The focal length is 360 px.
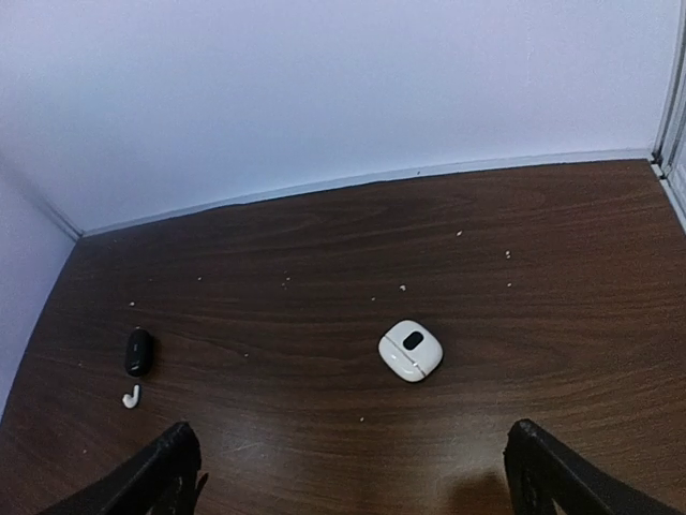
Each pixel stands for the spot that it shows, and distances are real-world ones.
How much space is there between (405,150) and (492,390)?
31.1cm

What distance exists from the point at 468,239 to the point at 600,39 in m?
0.280

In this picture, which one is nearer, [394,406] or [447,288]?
[394,406]

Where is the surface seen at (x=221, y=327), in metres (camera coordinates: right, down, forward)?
(-0.150, 0.086, 0.407)

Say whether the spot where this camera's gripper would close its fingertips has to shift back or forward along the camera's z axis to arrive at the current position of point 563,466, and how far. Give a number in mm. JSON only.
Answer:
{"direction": "back", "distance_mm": 29}

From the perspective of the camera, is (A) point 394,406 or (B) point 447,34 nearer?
(A) point 394,406

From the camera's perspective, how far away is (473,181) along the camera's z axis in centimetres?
41.7

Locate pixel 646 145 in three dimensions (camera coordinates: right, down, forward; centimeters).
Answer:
(40.6, -14.9, 36.3)

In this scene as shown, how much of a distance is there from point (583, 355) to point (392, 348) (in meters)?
0.171

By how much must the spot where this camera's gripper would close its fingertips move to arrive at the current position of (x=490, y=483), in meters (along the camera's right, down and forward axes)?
(0.109, 0.123, 0.138)

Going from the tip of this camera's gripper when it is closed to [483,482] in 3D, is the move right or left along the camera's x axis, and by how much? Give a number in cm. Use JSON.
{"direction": "right", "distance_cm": 10.4}

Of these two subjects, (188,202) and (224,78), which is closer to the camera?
(224,78)

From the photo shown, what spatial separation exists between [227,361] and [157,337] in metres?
0.136

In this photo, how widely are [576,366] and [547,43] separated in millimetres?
327

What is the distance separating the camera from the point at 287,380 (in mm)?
342

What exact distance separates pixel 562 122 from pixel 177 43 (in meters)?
0.485

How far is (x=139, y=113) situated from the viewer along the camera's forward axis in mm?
451

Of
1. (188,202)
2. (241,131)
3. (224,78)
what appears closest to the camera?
(224,78)

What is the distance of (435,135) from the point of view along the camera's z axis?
1.412ft

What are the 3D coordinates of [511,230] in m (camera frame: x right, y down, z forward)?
(0.174, -0.027, 0.361)

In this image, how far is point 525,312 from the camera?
305mm

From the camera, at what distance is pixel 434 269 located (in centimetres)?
36.4

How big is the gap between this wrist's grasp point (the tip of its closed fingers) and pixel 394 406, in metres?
0.220

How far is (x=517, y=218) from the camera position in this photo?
0.367 metres

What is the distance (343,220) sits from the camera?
44.8 centimetres

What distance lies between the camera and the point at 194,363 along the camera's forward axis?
0.389m

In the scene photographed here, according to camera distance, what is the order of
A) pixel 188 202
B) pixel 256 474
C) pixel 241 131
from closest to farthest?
1. pixel 256 474
2. pixel 241 131
3. pixel 188 202
